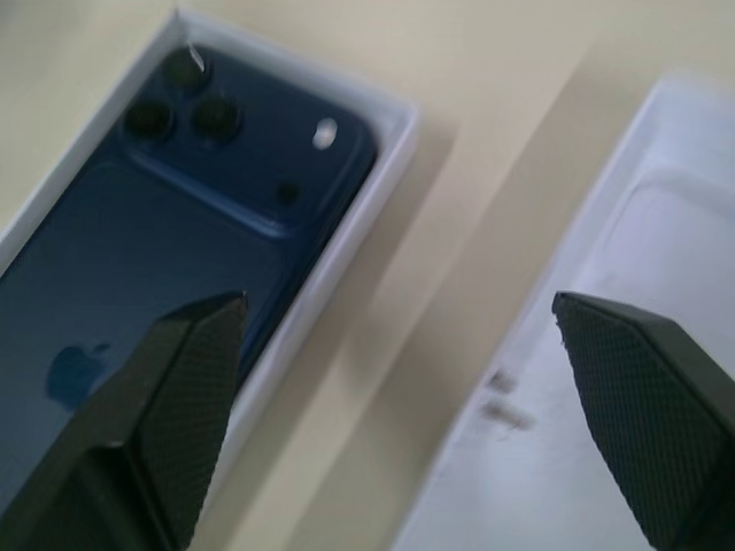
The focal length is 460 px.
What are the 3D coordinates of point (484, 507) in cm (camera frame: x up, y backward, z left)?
(-6.3, -12.1, -3.3)

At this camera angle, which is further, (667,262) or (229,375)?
(667,262)

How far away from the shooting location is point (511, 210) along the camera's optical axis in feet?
0.465

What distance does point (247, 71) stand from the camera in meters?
0.153

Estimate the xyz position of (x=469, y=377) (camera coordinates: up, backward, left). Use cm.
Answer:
(-3.0, -13.1, -3.1)

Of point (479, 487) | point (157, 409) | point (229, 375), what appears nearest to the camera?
point (157, 409)

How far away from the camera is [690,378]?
0.064 meters

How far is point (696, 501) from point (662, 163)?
0.110m

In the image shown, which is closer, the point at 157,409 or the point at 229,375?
the point at 157,409

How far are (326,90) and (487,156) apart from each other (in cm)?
5.9

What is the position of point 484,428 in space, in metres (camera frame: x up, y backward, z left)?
(-0.043, -0.126, -0.034)

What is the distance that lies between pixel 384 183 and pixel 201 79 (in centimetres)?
7.2

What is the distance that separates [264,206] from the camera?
14.1 centimetres

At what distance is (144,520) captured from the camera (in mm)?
60

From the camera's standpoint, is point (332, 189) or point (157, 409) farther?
point (332, 189)

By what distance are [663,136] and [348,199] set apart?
9.9 cm

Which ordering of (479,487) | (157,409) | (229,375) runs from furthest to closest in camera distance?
(479,487) → (229,375) → (157,409)

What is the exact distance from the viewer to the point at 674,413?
0.213 feet

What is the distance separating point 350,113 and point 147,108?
0.070 meters

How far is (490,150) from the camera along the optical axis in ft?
0.484

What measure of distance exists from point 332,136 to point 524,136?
63 millimetres

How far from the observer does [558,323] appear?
3.87 inches

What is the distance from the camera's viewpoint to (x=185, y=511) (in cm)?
6.7
